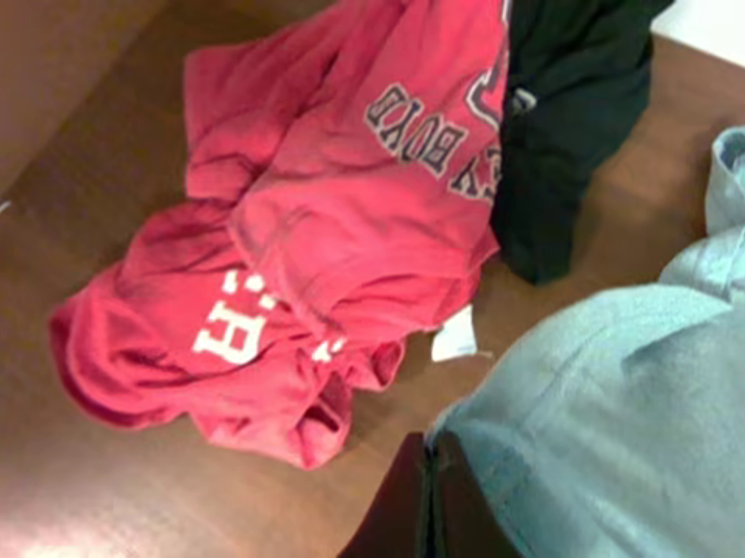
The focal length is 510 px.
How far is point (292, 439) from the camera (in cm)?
34.1
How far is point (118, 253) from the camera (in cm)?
41.9
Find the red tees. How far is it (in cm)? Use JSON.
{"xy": [328, 234], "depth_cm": 31.9}
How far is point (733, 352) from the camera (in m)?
0.34
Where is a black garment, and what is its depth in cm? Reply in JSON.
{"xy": [561, 126], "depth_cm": 37.2}
